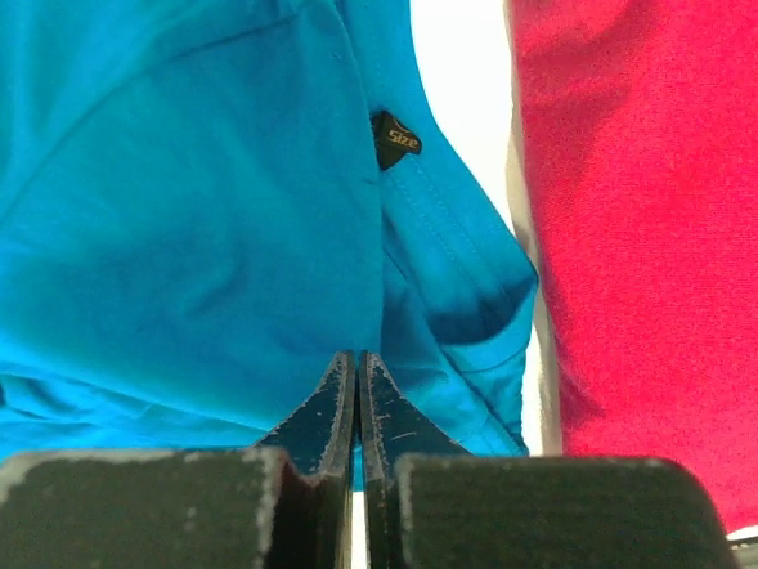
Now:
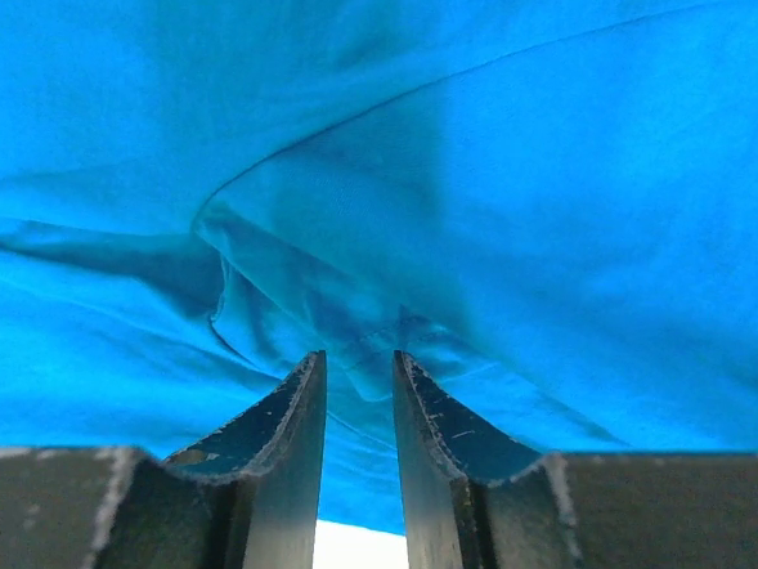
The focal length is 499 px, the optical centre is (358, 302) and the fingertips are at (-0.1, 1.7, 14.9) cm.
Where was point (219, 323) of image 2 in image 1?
[10, 402]
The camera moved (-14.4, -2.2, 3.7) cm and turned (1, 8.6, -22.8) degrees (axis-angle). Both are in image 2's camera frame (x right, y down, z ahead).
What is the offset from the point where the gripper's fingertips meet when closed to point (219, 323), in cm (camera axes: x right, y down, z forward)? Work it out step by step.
Same point in image 1: (10, 402)
Lens distortion: small
With the camera's turn undone = (10, 402) rotated by (-1, -8.6, 22.8) degrees = (-130, 247)
Shift in x = -130 - 219 = -349 px
Pixels from centre = -130 - 358 = -488 px
Depth = (focal length × move right - pixels from centre × move ahead) / shift = (499 × (-14.4) - (-488) × 3.7) / (-349) = (-7185.6 - (-1805.6)) / (-349) = -5380 / (-349) = 15.4 cm
Right of the camera = (x - centre x) × depth / focal length = (219 - 358) × 15.4 / 499 = -4.3 cm
Down from the camera = (y - centre y) × depth / focal length = (323 - 302) × 15.4 / 499 = 0.6 cm
From the fingertips = (right, down, depth) - fingertips = (-4.3, 0.6, 15.4) - (-0.1, 1.7, 14.9) = (-4.2, -1.1, 0.5) cm
If I closed now, would that point be between the fingertips? maybe
